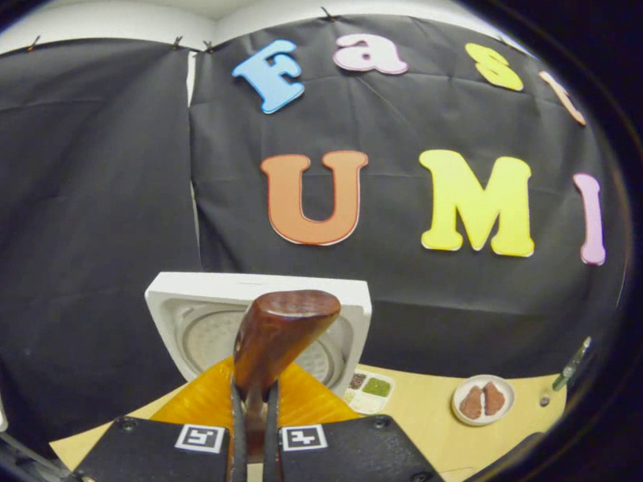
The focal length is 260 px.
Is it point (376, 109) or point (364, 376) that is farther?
point (376, 109)

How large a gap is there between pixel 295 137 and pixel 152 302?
0.677m

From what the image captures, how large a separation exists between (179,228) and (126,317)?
424 mm

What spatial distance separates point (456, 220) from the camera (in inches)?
25.55

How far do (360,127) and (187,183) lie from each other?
58.0cm

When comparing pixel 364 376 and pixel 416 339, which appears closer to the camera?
pixel 364 376

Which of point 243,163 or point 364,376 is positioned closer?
point 364,376

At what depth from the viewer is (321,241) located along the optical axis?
743mm

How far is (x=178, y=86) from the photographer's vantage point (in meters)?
0.643

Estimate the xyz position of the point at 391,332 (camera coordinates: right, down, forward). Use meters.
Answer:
(0.225, 0.299, 0.701)

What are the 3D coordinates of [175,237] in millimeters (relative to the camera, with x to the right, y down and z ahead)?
(-460, -18, 712)

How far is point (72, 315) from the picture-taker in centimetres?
57.4

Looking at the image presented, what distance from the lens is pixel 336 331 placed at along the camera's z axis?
229mm

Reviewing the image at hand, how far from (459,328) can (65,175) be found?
56.95 inches

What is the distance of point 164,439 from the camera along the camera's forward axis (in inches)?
1.67

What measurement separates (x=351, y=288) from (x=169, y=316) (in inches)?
7.67

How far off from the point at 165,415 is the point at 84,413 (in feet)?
4.554

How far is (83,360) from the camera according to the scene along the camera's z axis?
584mm

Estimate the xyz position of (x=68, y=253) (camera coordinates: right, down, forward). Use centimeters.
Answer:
(-88.2, 3.5, 56.3)

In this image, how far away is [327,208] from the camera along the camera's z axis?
2.416 ft

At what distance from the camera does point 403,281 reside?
0.692m
